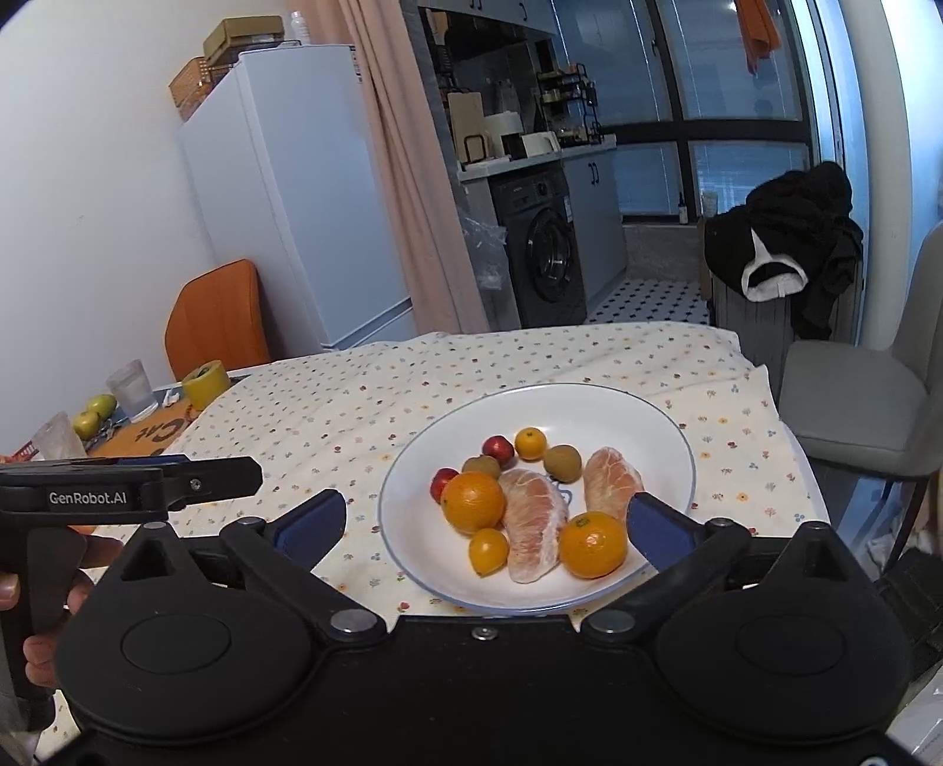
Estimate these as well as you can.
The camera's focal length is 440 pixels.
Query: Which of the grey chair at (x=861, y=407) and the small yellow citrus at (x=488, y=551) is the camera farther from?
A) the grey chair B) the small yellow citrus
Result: A
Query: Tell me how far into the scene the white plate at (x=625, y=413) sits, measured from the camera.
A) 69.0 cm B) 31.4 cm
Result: B
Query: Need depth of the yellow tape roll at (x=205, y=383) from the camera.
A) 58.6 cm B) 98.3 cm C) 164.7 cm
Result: A
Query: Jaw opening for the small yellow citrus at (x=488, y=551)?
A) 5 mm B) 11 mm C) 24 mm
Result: C
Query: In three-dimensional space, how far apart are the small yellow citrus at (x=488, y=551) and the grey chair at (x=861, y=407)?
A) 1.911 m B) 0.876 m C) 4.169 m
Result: B
